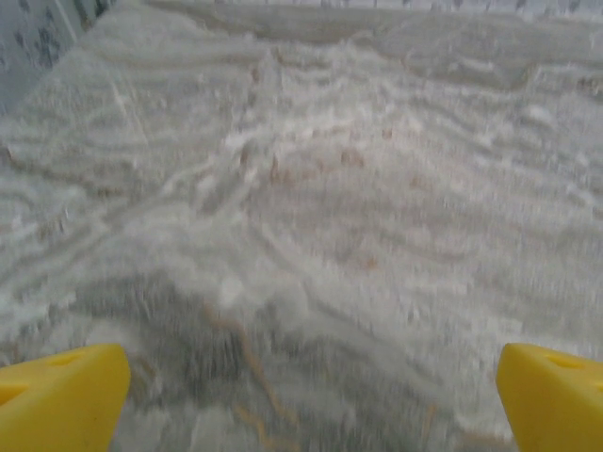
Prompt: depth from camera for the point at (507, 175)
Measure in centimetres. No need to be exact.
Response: 22

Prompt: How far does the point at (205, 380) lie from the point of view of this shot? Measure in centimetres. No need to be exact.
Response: 15

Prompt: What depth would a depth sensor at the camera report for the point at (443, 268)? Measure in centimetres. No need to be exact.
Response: 18

